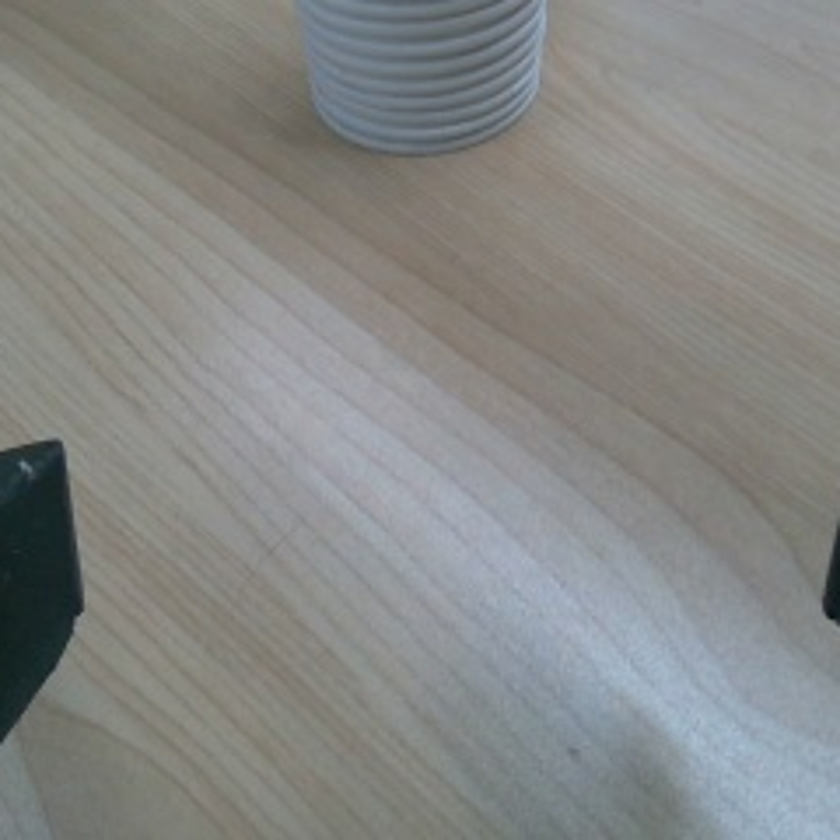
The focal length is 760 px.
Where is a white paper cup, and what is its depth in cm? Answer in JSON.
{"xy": [425, 64], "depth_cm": 20.0}
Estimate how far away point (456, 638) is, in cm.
14.9
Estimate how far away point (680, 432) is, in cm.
16.9
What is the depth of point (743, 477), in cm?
16.1
